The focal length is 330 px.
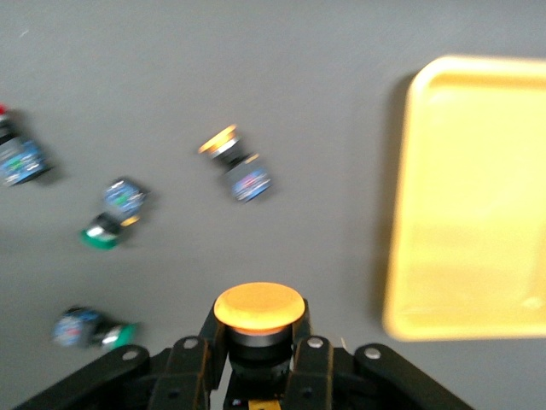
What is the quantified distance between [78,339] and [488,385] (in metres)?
0.561

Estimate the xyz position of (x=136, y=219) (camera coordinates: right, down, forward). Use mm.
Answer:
(-158, 14, 373)

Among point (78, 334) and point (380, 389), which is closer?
point (380, 389)

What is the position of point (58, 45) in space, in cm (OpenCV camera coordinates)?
(-22.6, -16.7, 34.1)

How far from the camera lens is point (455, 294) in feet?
1.444

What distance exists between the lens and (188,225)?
393 millimetres

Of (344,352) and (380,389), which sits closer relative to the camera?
(380,389)

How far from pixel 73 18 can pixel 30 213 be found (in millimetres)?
218

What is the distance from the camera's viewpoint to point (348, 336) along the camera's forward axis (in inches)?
17.41

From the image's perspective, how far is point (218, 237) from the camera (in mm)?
399

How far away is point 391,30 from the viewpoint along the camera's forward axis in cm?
36.3

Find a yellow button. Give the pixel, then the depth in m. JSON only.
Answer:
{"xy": [258, 309], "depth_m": 0.135}

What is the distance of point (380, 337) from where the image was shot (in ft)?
1.465

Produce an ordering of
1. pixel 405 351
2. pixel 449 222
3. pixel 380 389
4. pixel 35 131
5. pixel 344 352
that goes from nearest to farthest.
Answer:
pixel 380 389 < pixel 344 352 < pixel 35 131 < pixel 449 222 < pixel 405 351

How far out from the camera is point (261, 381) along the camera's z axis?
0.132 metres

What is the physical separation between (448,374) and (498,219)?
0.233 m

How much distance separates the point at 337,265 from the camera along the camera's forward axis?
0.418 meters

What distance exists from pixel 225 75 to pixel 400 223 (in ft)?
0.850
